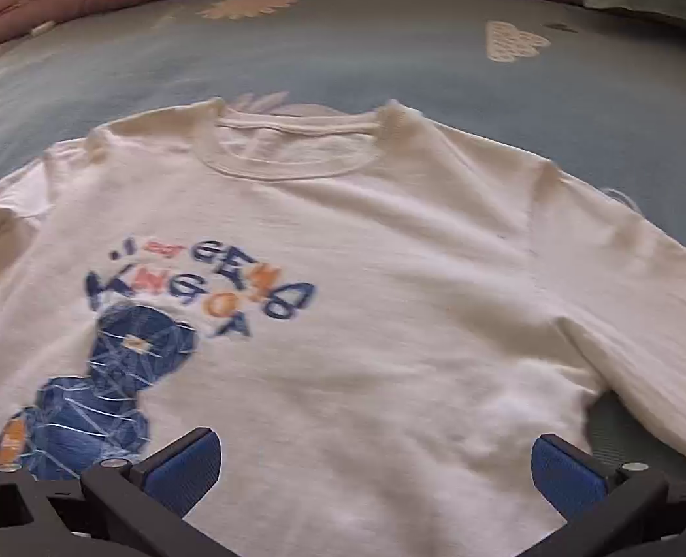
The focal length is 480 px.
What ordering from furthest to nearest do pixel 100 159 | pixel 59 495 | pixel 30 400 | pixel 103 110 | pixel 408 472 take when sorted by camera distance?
pixel 103 110 → pixel 100 159 → pixel 30 400 → pixel 408 472 → pixel 59 495

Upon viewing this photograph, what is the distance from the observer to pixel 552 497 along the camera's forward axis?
0.109 m

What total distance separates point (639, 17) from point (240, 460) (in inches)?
28.61

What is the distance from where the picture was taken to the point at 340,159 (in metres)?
0.316

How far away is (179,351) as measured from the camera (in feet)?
0.733

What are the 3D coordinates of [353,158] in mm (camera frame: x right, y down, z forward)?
(6, -79, 316)

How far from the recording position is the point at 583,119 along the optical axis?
13.64 inches

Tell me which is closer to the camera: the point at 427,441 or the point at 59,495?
the point at 59,495

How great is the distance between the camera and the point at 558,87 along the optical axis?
0.386 m

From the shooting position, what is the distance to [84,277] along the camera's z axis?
27.4cm

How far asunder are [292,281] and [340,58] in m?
0.296

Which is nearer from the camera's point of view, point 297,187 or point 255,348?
point 255,348

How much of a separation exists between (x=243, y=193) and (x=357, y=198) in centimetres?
7.5

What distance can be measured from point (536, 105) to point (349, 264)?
0.234 meters

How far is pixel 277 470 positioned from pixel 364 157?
0.208m

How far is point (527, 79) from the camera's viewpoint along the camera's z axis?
1.304ft

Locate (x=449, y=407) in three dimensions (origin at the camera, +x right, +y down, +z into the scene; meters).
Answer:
(0.043, 0.052, 0.189)

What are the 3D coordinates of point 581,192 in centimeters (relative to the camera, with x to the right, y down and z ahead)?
(14.7, -5.6, 27.5)

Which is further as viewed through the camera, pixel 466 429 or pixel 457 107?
pixel 457 107

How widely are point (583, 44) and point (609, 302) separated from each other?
1.323ft

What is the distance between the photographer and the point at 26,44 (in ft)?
2.610

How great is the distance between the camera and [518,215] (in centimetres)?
26.3

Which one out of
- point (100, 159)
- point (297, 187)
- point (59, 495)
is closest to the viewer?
point (59, 495)
